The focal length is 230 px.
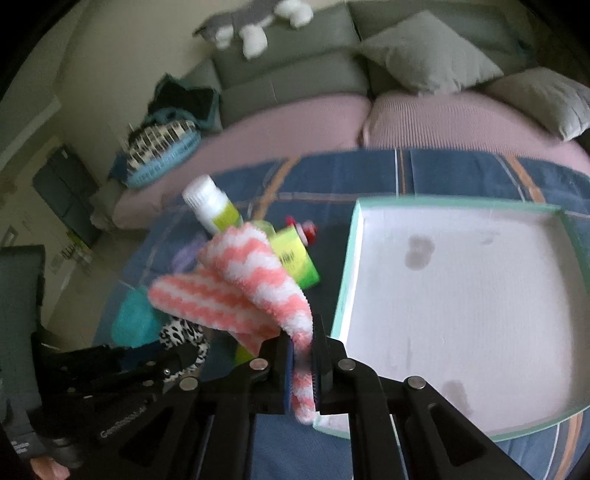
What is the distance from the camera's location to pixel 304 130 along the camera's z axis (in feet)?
1.739

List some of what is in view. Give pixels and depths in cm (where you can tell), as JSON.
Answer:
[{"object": "pink-and-white fuzzy cloth", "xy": [236, 284]}, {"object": "mint-rimmed white tray", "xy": [346, 266], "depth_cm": 21.1}]

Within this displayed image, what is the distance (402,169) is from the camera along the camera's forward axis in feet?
0.938

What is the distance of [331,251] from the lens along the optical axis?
24.6 cm

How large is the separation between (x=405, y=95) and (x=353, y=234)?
2.037ft

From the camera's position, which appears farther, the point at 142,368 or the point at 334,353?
the point at 142,368

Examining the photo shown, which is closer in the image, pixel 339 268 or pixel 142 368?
pixel 142 368

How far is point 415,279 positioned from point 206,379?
0.230 meters

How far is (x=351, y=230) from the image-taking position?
0.739 ft

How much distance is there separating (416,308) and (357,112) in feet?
2.183

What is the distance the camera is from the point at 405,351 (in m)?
0.156

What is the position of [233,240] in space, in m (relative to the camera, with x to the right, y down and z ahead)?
(-0.030, -0.009, 0.101)

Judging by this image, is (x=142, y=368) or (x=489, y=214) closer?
(x=142, y=368)

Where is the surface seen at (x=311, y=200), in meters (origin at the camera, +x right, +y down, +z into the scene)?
(0.017, -0.083, 0.308)

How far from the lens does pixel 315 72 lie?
694mm

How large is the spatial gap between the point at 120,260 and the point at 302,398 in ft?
7.231

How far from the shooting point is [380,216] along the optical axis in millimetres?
234

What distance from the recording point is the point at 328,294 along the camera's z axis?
216 millimetres
